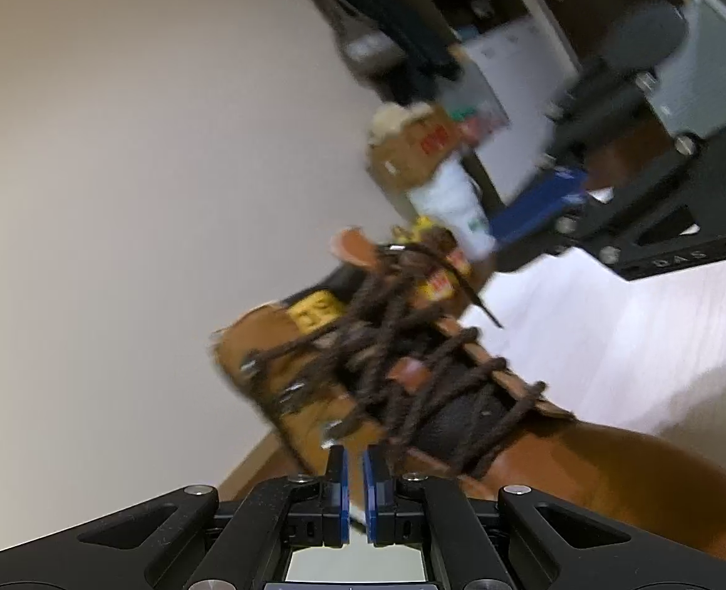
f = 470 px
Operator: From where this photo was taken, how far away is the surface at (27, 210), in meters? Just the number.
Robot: 1.336
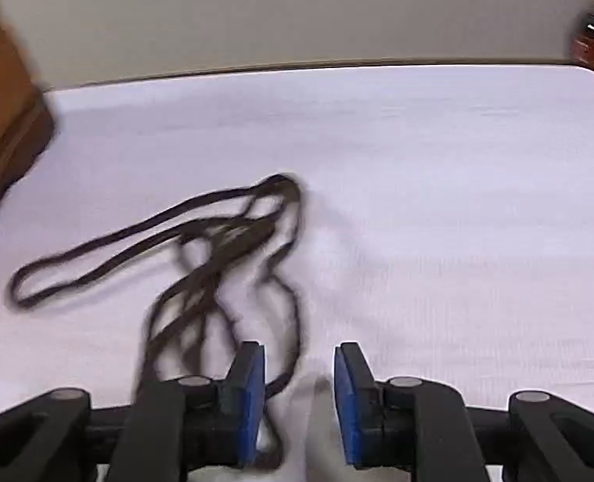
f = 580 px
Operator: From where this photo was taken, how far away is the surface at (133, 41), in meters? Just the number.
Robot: 1.785
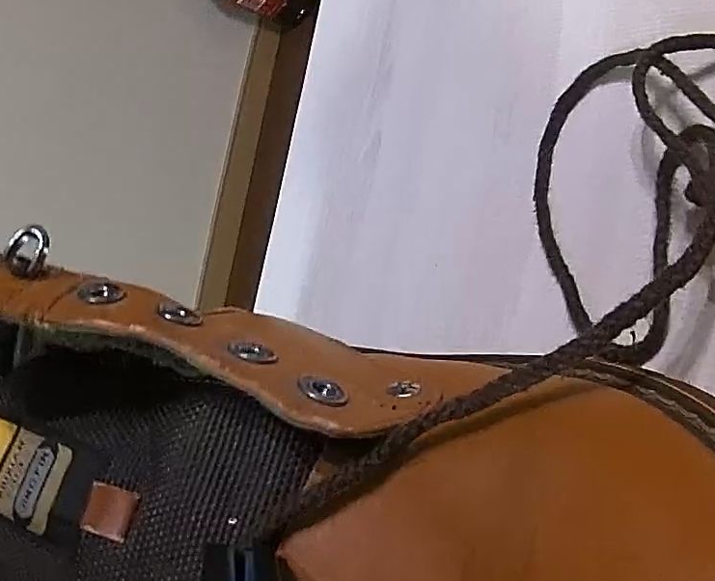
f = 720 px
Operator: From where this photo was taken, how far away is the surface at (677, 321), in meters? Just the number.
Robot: 0.181
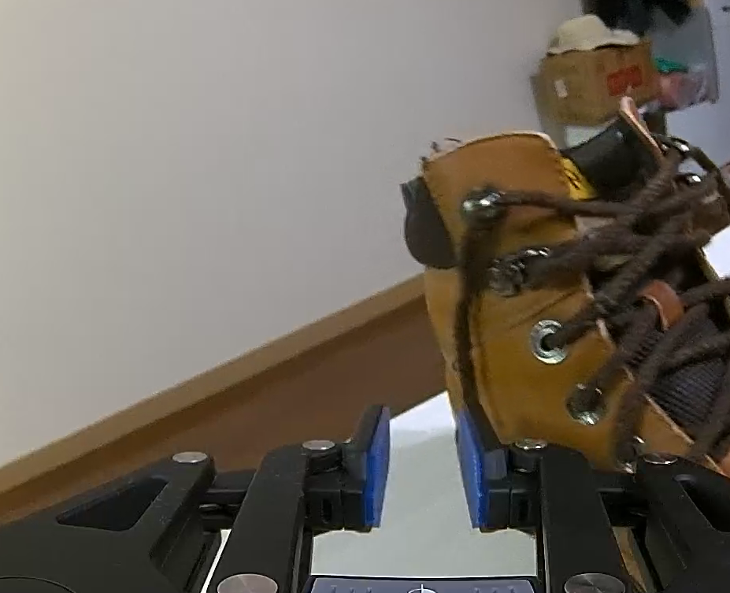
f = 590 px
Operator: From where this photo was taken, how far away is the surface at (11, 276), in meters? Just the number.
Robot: 1.438
